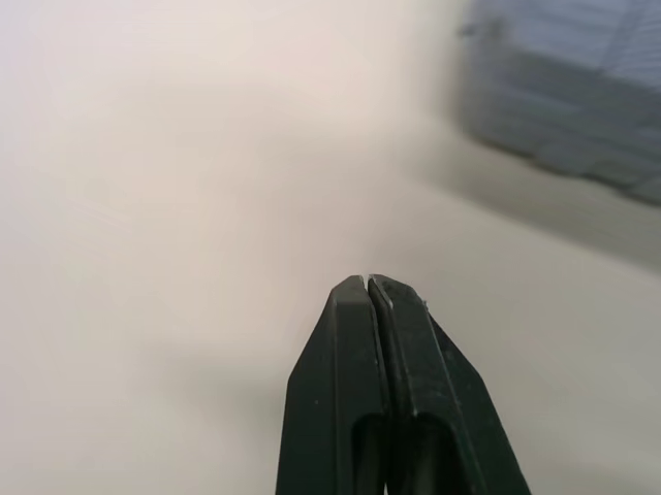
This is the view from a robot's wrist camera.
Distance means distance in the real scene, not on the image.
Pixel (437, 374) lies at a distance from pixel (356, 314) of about 0.7 in.
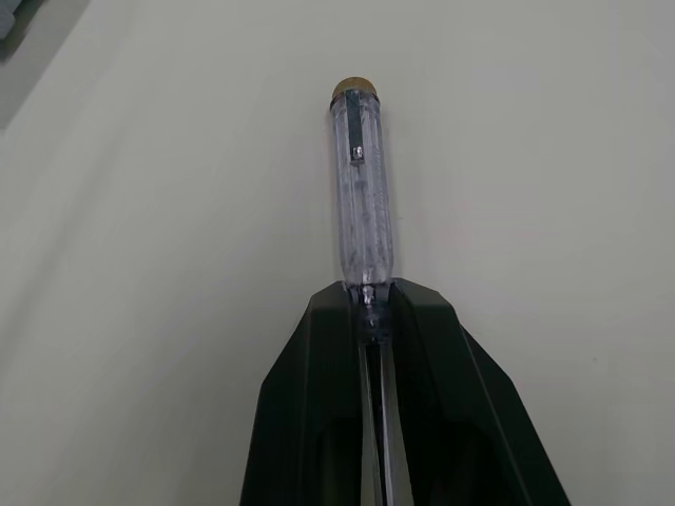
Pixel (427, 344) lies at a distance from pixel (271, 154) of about 2.9 in.
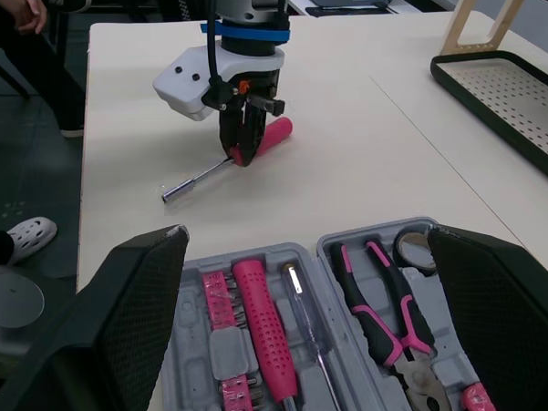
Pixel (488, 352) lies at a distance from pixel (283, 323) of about 7.6 in.
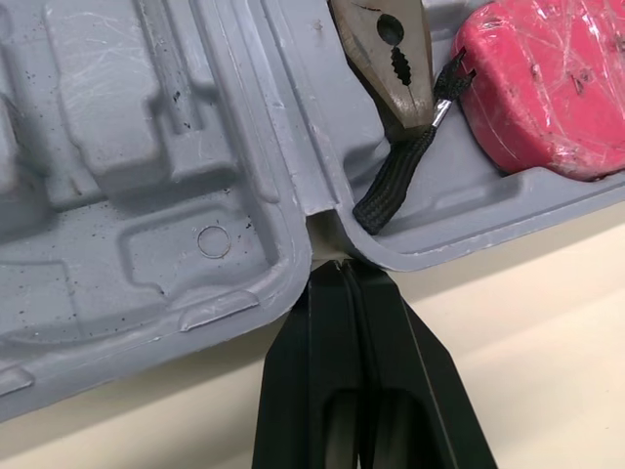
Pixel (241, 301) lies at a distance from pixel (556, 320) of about 3.9 in.
